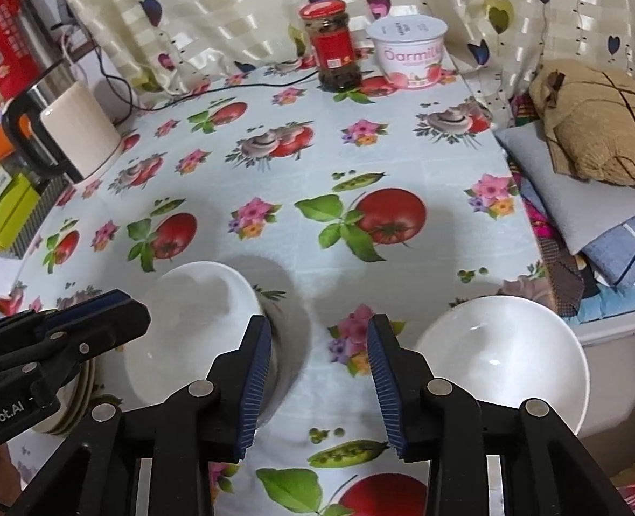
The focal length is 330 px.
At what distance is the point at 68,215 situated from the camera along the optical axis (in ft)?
1.58

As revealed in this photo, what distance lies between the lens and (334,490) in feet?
0.62

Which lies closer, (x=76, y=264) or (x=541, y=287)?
(x=541, y=287)

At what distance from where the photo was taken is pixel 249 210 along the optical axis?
0.35m

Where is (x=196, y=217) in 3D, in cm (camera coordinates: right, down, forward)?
(-14.2, -4.6, 36.9)

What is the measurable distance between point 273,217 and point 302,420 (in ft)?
0.66

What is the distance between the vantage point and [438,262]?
262 millimetres

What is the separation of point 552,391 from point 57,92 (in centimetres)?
75.1

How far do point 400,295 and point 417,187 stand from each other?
117mm

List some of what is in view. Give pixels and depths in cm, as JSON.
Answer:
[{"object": "glossy tomato-and-flower oilcloth", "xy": [316, 196], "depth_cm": 33.8}]

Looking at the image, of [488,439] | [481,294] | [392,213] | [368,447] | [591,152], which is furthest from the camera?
[591,152]

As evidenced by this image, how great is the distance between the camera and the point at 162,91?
59.1cm

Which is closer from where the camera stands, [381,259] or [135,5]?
[381,259]

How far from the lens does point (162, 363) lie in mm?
220

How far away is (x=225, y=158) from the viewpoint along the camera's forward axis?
41.9 centimetres

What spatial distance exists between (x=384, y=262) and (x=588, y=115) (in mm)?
427

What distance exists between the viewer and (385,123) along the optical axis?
0.38 m

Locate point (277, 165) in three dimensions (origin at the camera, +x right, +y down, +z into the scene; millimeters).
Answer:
(-48, -111, 383)
